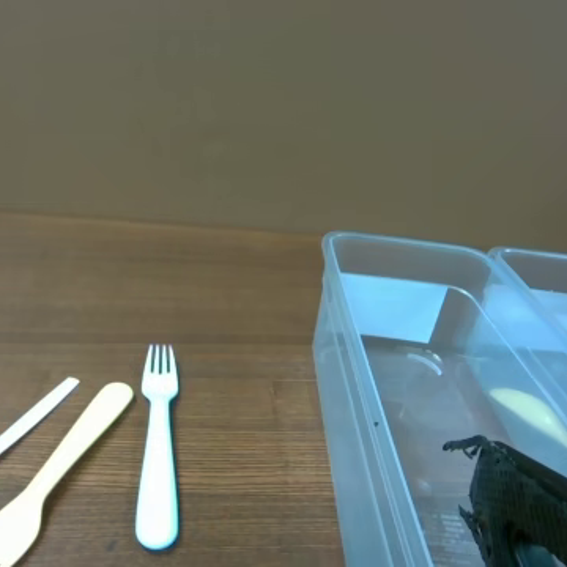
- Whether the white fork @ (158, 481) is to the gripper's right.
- No.
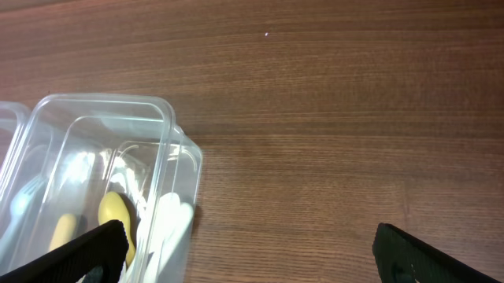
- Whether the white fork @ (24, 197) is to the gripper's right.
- No.
